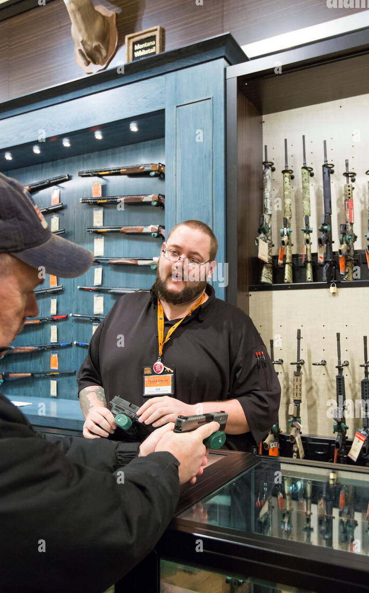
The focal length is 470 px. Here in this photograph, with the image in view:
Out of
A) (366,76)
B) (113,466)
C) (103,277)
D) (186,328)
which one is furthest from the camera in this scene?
(103,277)

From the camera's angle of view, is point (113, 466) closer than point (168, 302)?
Yes

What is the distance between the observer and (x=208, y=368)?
186cm

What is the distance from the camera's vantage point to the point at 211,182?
269 centimetres

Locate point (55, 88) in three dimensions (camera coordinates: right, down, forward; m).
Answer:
(-0.90, -1.46, 3.31)

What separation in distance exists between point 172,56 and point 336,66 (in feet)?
3.16

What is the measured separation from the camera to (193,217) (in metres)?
2.72

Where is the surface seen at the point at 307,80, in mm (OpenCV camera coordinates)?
(727, -1269, 2722)

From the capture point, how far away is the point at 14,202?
73 cm

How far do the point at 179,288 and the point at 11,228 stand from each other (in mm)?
1229

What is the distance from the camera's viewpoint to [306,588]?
76 cm

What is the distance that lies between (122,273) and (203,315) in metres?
1.73

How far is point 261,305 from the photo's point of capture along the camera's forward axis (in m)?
2.96

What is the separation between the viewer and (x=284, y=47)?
2.94 m

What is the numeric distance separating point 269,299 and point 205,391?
1250 mm

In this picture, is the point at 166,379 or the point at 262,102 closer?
the point at 166,379

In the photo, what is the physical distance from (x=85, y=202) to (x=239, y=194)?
5.20 feet

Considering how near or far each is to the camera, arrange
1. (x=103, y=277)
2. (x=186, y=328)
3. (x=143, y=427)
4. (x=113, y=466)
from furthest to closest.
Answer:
(x=103, y=277), (x=186, y=328), (x=143, y=427), (x=113, y=466)

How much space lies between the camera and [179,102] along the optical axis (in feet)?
9.25

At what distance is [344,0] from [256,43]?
0.57 metres

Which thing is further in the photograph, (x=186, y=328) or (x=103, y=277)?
(x=103, y=277)

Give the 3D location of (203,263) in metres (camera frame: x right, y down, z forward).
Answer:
(0.08, -0.14, 1.94)

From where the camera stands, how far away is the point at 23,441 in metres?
0.66
